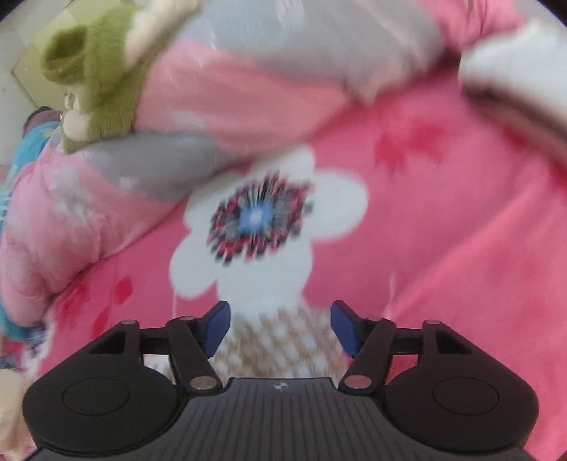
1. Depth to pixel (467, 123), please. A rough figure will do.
The depth is 26 cm.
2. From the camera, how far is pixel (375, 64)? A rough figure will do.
The depth is 26 cm.
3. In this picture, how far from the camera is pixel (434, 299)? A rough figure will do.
Depth: 17 cm.
